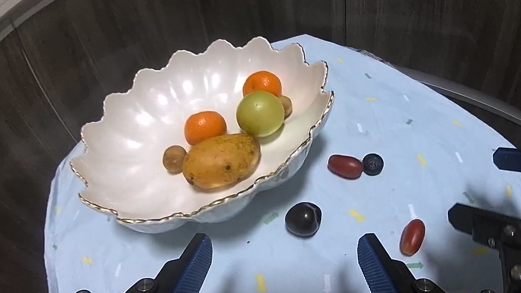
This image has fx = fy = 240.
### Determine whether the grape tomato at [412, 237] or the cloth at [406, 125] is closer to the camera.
The grape tomato, by the look of it.

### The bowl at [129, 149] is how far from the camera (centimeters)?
Approximately 25.6 cm.

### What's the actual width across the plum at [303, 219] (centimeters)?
That'd be about 2.7 cm.

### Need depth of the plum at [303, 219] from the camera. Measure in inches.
The camera is 6.9 in from the plum at [303, 219].

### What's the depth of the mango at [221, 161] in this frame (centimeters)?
It's about 19.9 cm away.

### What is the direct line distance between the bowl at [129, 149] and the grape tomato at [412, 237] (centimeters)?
Just about 31.3 cm.

